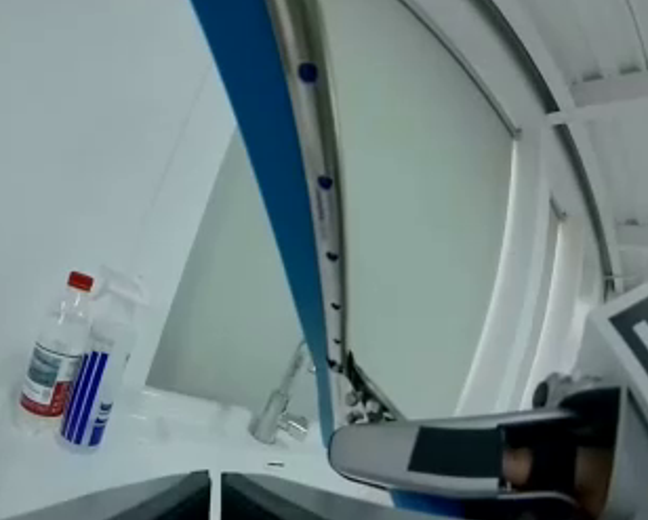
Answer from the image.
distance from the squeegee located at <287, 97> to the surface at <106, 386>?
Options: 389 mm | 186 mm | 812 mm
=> 389 mm
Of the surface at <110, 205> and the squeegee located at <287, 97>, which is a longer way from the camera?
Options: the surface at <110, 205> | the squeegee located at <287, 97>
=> the surface at <110, 205>
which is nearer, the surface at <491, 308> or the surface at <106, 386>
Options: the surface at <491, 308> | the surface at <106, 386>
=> the surface at <106, 386>
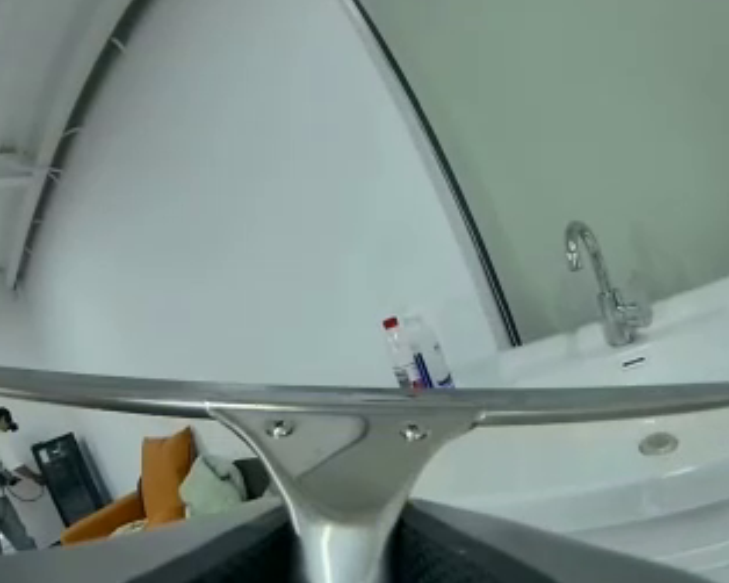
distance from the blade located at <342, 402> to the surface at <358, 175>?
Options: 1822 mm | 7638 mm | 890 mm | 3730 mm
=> 890 mm
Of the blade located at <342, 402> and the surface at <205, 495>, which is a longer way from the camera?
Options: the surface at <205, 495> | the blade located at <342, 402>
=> the surface at <205, 495>
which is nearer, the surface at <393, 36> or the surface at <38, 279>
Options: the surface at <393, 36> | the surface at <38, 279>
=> the surface at <393, 36>
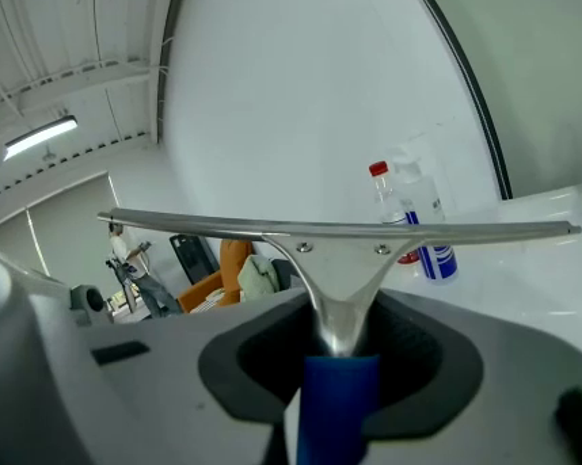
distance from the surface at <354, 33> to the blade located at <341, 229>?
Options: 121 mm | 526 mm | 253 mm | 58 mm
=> 526 mm
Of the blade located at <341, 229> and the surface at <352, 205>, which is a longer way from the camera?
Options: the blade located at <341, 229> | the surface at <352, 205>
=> the surface at <352, 205>
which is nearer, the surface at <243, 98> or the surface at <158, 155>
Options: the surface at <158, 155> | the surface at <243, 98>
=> the surface at <243, 98>
